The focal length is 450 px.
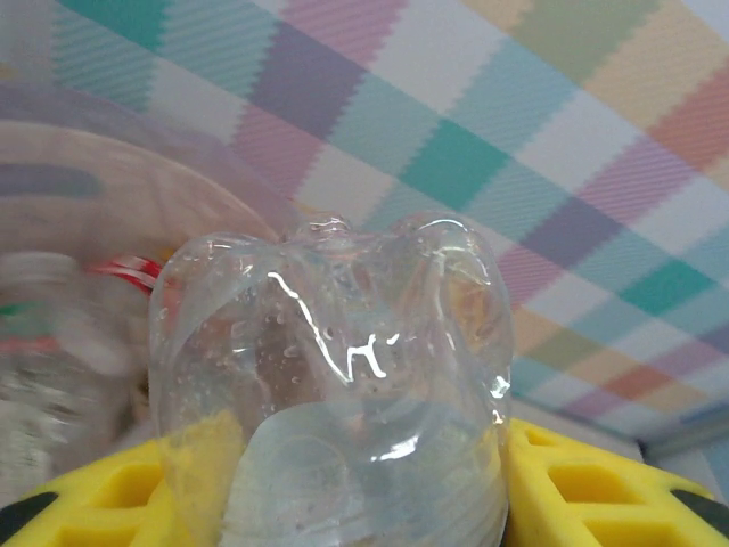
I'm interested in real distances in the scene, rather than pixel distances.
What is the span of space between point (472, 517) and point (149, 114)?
49.7 centimetres

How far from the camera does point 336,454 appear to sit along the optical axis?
63mm

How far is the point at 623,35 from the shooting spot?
0.374 meters

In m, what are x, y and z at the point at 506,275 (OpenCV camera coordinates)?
(0.196, 0.000, 0.590)

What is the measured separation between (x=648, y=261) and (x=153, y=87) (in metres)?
0.600

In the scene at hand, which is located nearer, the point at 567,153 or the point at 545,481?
the point at 545,481

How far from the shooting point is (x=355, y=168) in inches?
19.14

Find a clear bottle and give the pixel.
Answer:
(330, 376)

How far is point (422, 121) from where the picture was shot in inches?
17.40

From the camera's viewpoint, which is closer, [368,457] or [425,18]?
[368,457]

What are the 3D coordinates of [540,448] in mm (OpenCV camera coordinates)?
(31, 29, 75)

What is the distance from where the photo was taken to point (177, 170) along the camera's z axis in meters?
0.279

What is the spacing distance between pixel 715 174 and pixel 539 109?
210 millimetres

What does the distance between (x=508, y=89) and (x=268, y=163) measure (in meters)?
0.255

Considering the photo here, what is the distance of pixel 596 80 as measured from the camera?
40.1 centimetres

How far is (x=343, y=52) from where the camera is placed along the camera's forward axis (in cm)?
39.9

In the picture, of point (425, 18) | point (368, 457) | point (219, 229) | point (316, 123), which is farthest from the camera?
point (316, 123)

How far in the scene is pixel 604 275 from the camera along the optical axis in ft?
1.895
